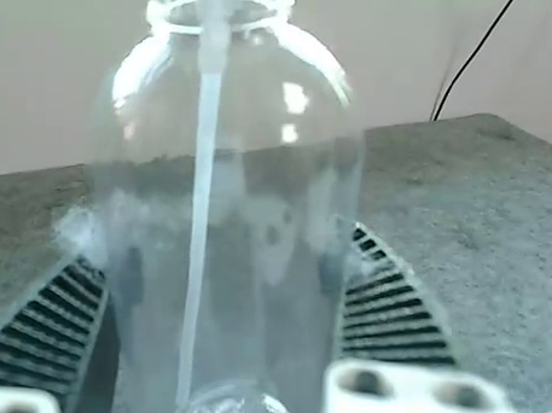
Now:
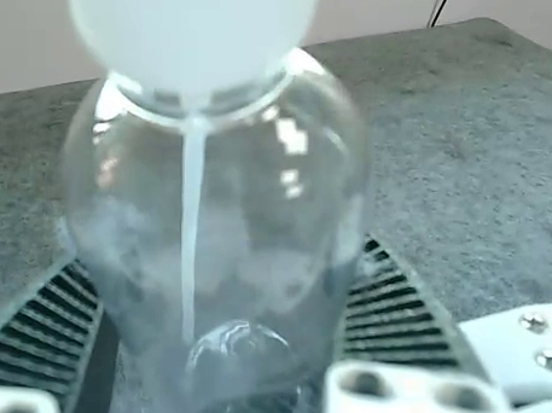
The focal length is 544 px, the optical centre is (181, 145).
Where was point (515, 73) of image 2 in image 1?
[521, 166]
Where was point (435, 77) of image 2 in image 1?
[441, 168]
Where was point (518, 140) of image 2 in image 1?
[532, 232]
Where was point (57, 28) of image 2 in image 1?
[65, 112]
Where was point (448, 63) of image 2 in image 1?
[453, 155]
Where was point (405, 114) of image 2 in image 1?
[414, 203]
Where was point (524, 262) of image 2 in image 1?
[551, 358]
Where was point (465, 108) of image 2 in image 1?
[475, 198]
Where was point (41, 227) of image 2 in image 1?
hidden
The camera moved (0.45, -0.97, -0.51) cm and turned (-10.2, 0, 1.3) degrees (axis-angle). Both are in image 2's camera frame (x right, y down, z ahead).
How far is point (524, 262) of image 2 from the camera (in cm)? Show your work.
Same point in image 1: (551, 358)
Lens distortion: small
With the camera's turn undone = (551, 358) rotated by (10.2, 0, -1.3) degrees = (536, 245)
Disparity in y = 245 - 262 = -17 px
Pixels from centre = 245 - 145 = 100 px
Depth = (focal length * move down - pixels from centre * move ahead) / disparity = (544 * (-0.97) - 100 * (-0.51)) / (-17) = (-527.68 - (-51)) / (-17) = -476.68 / (-17) = 28.0 cm
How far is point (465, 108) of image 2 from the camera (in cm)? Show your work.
Same point in image 1: (475, 198)
Lens distortion: small
With the camera's turn undone = (475, 198) rotated by (10.2, 0, -1.3) degrees = (475, 94)
Disparity in y = 94 - 108 = -14 px
Pixels from centre = 94 - 145 = -51 px
Depth = (focal length * move down - pixels from centre * move ahead) / disparity = (544 * (-0.97) - (-51) * (-0.51)) / (-14) = (-527.68 - 26.01) / (-14) = -553.69 / (-14) = 39.5 cm
